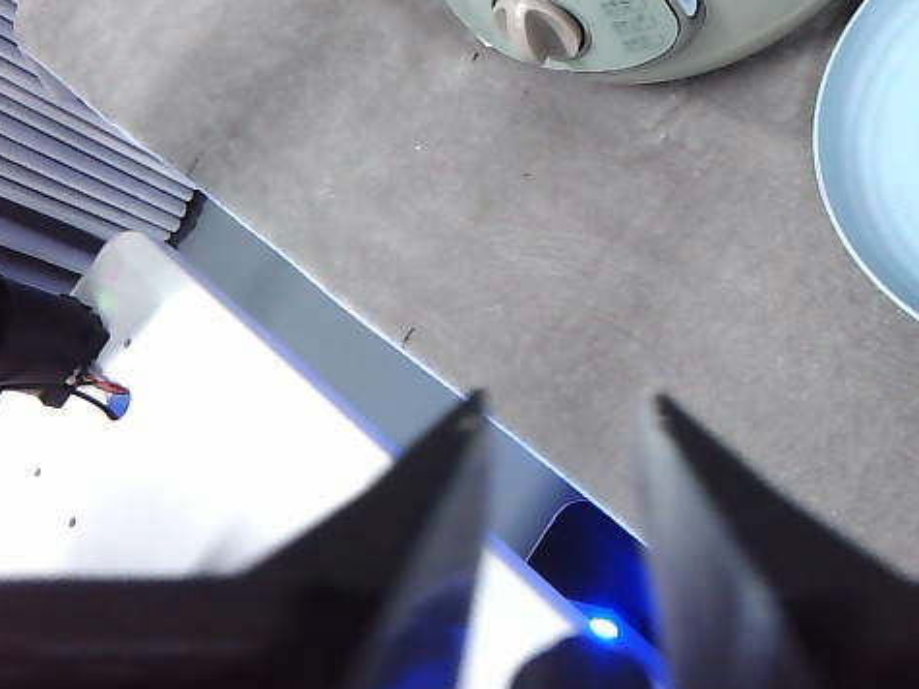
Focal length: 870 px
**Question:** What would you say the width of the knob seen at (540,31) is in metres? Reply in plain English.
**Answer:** The knob seen at (540,31): about 0.038 m.

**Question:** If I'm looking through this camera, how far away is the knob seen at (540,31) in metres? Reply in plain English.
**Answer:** 0.352 m from the camera.

